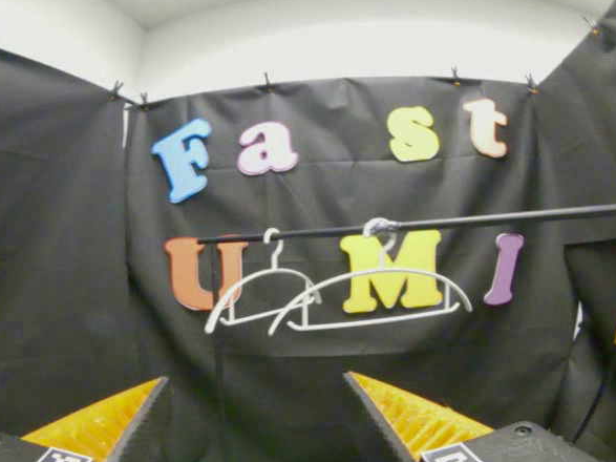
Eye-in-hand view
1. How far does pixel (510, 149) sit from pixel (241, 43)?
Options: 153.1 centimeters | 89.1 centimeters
153.1 centimeters
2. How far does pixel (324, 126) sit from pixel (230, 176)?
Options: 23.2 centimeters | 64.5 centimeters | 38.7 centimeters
38.7 centimeters
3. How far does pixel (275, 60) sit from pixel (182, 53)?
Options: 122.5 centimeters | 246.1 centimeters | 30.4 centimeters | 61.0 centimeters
61.0 centimeters
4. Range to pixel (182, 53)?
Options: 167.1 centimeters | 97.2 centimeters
167.1 centimeters
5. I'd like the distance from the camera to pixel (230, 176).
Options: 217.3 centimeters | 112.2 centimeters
112.2 centimeters
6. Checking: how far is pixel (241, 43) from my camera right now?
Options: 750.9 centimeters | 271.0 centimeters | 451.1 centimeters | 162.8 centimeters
162.8 centimeters
